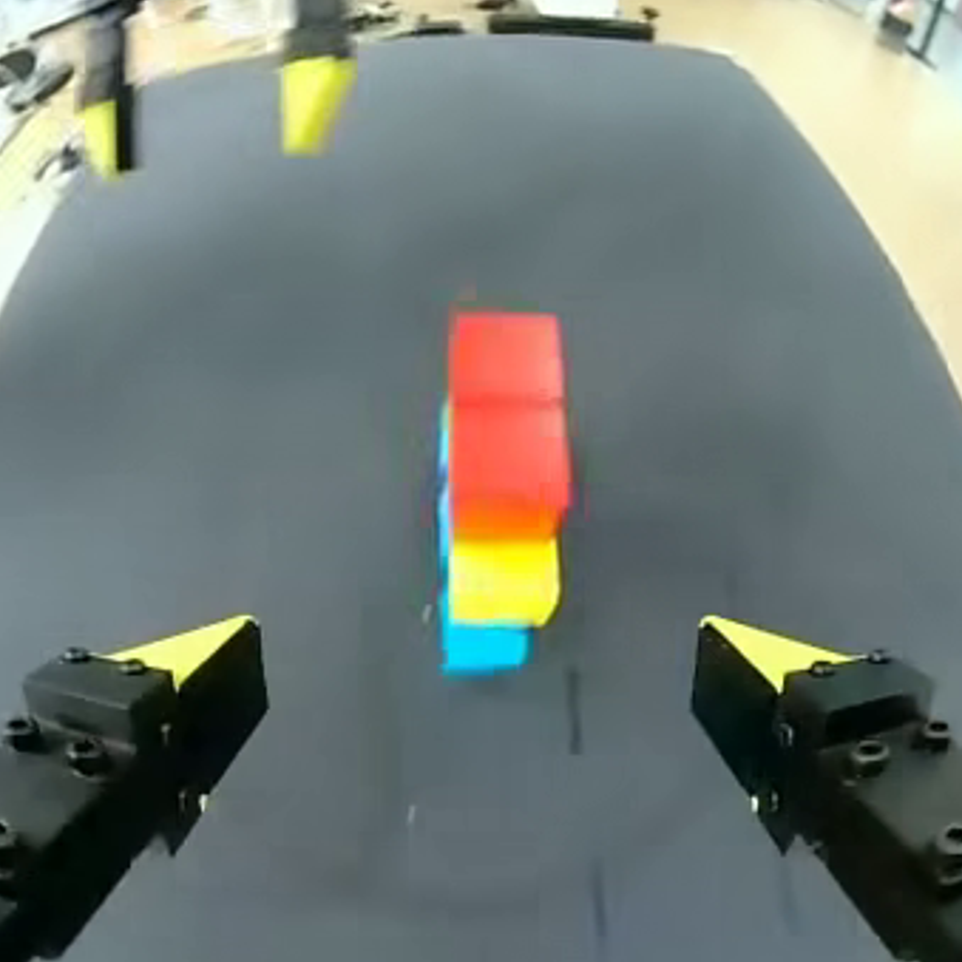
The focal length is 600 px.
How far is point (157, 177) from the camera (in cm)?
40.4
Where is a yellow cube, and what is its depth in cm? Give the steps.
Position in the image: (503, 580)
Endpoints: (449, 583), (560, 583)
Size in the image = 560 - 449 = 111 px
Actual size ≈ 3.1 cm
Depth = focal length × actual size / size in the image = 600 × 3.1 / 111 = 16.8 cm
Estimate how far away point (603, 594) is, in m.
0.251
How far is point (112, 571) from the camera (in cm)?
24.2
